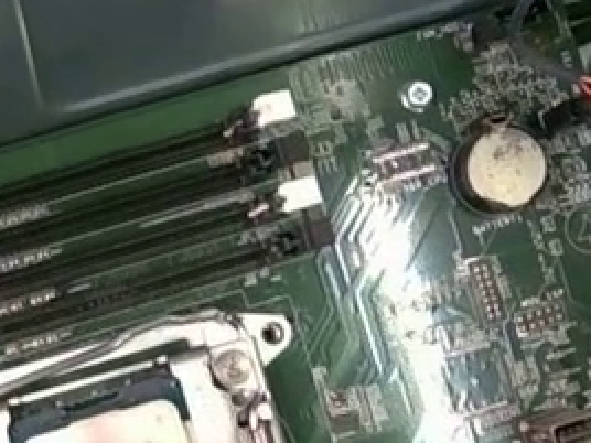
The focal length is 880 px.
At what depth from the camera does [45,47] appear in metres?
0.167

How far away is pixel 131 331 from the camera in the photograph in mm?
207

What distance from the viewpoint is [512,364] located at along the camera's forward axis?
0.754ft

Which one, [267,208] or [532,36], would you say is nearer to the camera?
[267,208]

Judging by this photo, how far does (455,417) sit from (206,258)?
7.4cm

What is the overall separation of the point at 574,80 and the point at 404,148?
0.132 feet

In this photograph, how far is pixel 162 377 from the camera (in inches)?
8.05

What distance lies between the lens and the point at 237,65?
218 mm

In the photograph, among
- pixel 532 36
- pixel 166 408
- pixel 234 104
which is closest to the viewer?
pixel 166 408

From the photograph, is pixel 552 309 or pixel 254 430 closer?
pixel 254 430

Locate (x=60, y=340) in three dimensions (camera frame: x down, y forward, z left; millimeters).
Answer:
(28, 204, 56)

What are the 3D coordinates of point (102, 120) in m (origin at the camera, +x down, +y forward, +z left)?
(-0.025, 0.216, 0.048)

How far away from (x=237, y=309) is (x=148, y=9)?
7.9cm

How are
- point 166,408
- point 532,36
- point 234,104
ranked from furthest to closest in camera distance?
point 532,36
point 234,104
point 166,408

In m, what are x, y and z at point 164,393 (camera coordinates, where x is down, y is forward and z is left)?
(0.041, 0.204, 0.031)

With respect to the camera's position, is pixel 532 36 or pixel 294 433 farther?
pixel 532 36

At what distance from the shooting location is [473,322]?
0.229m

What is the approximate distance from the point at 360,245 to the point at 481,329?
0.037m

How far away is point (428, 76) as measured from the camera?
237 mm

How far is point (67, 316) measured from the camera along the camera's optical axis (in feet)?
0.673

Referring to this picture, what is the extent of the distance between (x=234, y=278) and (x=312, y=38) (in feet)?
0.199

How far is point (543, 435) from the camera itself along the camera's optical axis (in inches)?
8.72

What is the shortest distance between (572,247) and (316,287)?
67 millimetres
